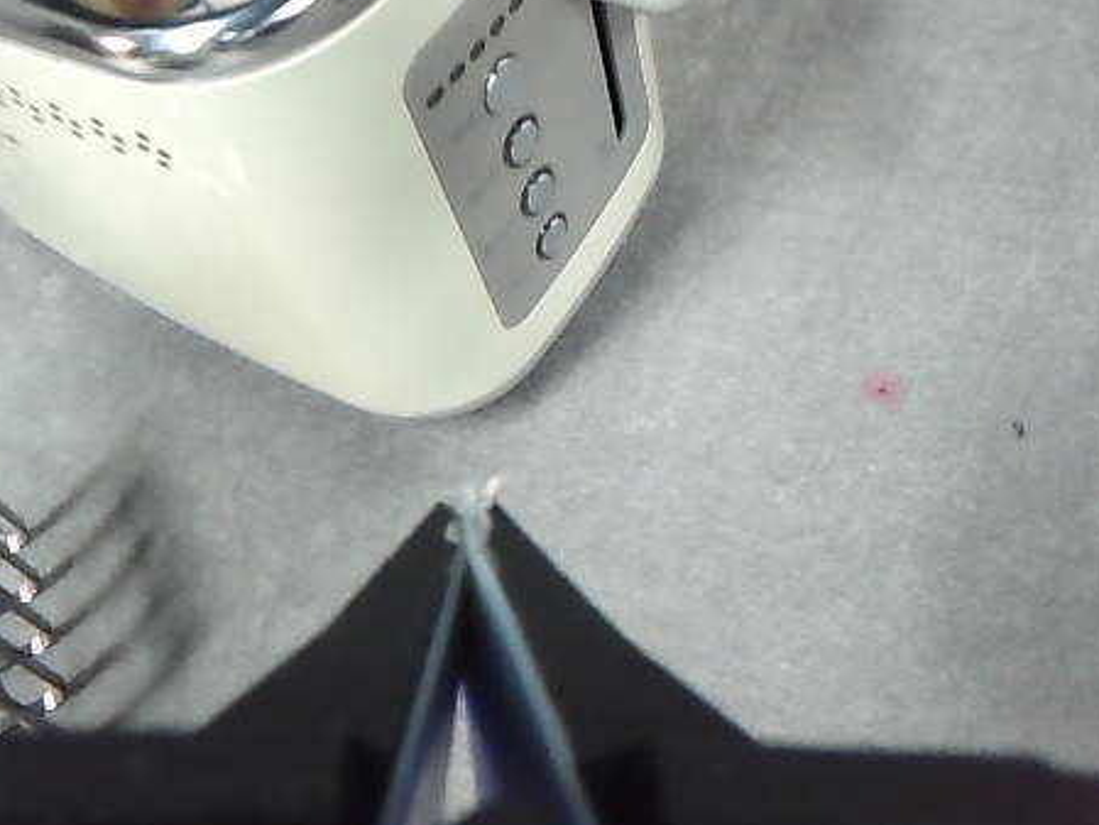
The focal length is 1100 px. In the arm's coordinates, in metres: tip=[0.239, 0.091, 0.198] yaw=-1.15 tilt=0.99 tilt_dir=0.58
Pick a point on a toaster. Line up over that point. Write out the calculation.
Toaster: at (356, 140)
Spot straight below the gripper: (642, 815)
Offset right in the picture ≈ -0.037 m
Offset up in the picture ≈ 0.105 m
Picture right, in the arm's axes = (cos(yaw), sin(yaw)) = (cos(-1.15), sin(-1.15)) = (0.408, -0.913)
Picture up, in the arm's axes = (-sin(yaw), cos(yaw)) = (0.913, 0.408)
Move = offset right × picture right + offset up × picture up = -0.037 × (0.408, -0.913) + 0.105 × (0.913, 0.408) = (0.081, 0.077) m
Target = tip + move = (0.239, 0.091) + (0.081, 0.077) = (0.320, 0.168) m
Distance to move = √(0.081² + 0.077²) = 0.112 m
Lined up before moving (within 0.02 m)? 0.112 ≥ 0.02, so no
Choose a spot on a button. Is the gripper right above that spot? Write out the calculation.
Button: at (525, 135)
Spot straight below the gripper: (642, 815)
Offset right in the picture ≈ -0.008 m
Offset up in the picture ≈ 0.136 m
Picture right, in the arm's axes = (cos(yaw), sin(yaw)) = (cos(-1.15), sin(-1.15)) = (0.408, -0.913)
Picture up, in the arm's axes = (-sin(yaw), cos(yaw)) = (0.913, 0.408)
Move = offset right × picture right + offset up × picture up = -0.008 × (0.408, -0.913) + 0.136 × (0.913, 0.408) = (0.121, 0.063) m
Target = tip + move = (0.239, 0.091) + (0.121, 0.063) = (0.360, 0.154) m
Distance to move = √(0.121² + 0.063²) = 0.136 m
Lined up (within 0.02 m)? 0.136 ≥ 0.02, so no
